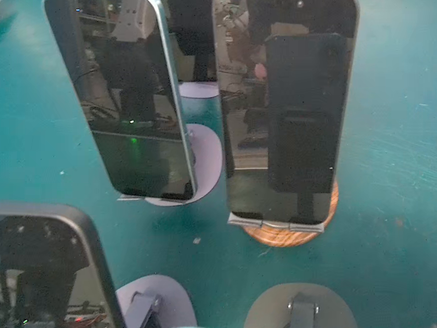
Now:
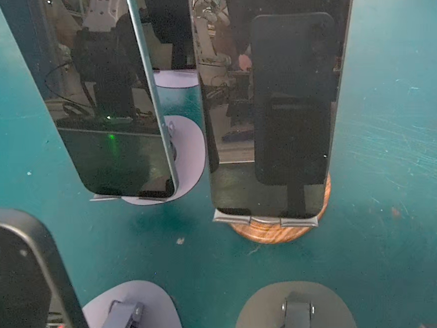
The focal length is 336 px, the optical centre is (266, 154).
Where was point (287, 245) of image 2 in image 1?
[296, 248]
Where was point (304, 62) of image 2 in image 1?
[313, 84]
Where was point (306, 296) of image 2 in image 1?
[311, 297]
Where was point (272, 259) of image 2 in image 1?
[281, 261]
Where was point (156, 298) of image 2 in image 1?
[173, 292]
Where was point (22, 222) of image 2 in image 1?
[73, 215]
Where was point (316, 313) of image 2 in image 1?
[320, 313]
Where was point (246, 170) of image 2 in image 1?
[260, 177]
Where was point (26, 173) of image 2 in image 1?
[59, 172]
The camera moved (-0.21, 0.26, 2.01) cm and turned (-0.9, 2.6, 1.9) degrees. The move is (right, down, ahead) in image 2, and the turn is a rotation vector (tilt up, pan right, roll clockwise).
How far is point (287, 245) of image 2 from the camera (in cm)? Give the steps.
Same point in image 1: (296, 248)
Lens distortion: small, but non-square pixels can throw off triangulation
Depth ≈ 25.1 cm
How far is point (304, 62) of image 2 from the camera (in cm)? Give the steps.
Same point in image 1: (313, 84)
Lens distortion: small, but non-square pixels can throw off triangulation
Depth ≈ 15.9 cm
